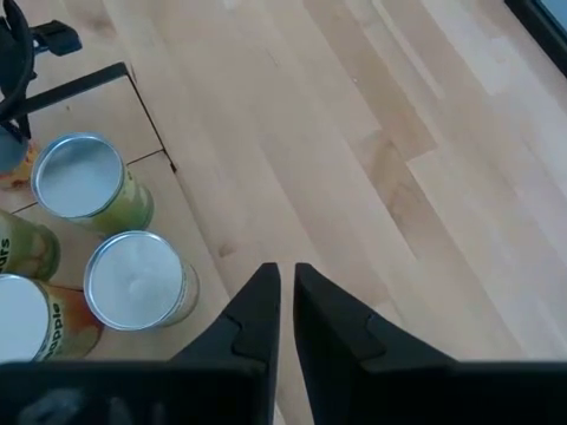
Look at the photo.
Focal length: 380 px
**Question:** between the point at (379, 121) and the point at (100, 312) which is further from camera
**Answer:** the point at (379, 121)

**Question:** Out of the point at (138, 255) and the point at (520, 195), which is closer in?
**Answer:** the point at (138, 255)

**Question:** What depth does the camera see the point at (331, 354) at (cm)?
**Answer:** 7.5 cm

